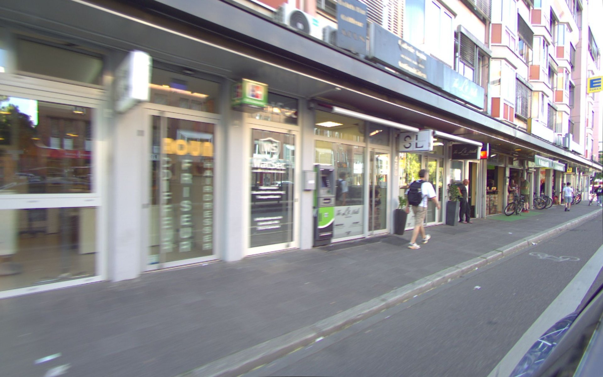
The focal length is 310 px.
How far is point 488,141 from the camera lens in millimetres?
11326

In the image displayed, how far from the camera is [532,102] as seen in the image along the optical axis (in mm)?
17069

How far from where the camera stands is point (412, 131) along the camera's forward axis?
324 inches

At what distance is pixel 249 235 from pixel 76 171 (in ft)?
15.0

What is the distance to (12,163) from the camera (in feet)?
25.8

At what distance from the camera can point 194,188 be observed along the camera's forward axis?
6441mm

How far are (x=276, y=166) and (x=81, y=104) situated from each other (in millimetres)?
3137

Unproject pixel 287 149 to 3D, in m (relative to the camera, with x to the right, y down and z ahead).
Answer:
(-0.21, -0.68, 6.19)

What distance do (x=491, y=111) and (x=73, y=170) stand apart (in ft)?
38.5

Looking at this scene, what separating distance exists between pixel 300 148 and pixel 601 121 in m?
44.5

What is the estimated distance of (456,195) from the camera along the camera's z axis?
10.7 metres

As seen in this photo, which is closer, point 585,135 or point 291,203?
point 291,203

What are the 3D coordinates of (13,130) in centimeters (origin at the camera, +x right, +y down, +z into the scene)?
(-706, -131, 775)

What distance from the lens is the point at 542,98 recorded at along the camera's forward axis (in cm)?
1751

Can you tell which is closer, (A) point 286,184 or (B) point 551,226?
(A) point 286,184

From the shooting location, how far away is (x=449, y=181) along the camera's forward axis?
10.8m

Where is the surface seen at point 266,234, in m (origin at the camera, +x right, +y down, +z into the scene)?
(-0.85, 1.29, 8.40)

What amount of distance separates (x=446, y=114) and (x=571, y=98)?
86.5 feet

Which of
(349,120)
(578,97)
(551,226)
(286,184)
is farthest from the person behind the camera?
(578,97)

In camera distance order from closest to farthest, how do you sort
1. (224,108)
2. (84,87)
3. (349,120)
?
1. (84,87)
2. (224,108)
3. (349,120)

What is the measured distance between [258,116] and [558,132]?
21948mm

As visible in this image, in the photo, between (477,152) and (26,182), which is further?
(477,152)

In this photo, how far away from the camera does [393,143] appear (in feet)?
27.9
